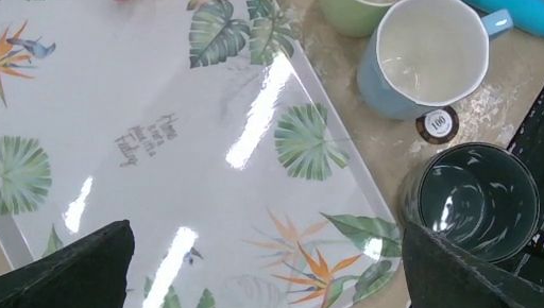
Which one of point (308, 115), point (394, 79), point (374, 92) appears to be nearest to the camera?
point (374, 92)

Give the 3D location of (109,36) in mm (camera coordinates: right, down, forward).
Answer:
(-147, -107, 421)

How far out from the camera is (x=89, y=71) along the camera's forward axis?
418 mm

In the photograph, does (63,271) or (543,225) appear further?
(543,225)

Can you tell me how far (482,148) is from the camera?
12.91 inches

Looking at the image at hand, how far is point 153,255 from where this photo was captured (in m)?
0.403

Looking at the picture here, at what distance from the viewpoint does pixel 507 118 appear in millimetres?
419

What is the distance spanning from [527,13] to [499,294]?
1.315 ft

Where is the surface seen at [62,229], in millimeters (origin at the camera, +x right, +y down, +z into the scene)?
(-183, 67, 406)

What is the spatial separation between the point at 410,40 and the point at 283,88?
0.121 metres

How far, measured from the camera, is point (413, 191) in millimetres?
341

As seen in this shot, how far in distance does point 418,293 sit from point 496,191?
0.834 feet

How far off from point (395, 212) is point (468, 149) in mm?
104

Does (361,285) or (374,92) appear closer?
(374,92)

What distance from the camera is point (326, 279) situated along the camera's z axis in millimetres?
403

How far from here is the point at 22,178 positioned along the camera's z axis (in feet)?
1.346

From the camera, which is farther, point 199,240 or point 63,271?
point 199,240

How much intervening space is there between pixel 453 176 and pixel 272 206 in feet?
0.509

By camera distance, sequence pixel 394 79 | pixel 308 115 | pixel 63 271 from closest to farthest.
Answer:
pixel 63 271 → pixel 394 79 → pixel 308 115

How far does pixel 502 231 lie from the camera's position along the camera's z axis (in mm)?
335

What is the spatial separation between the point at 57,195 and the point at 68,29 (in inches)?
5.95

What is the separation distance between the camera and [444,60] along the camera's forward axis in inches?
13.43

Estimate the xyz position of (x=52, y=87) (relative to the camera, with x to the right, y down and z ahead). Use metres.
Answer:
(-0.196, -0.059, 0.417)
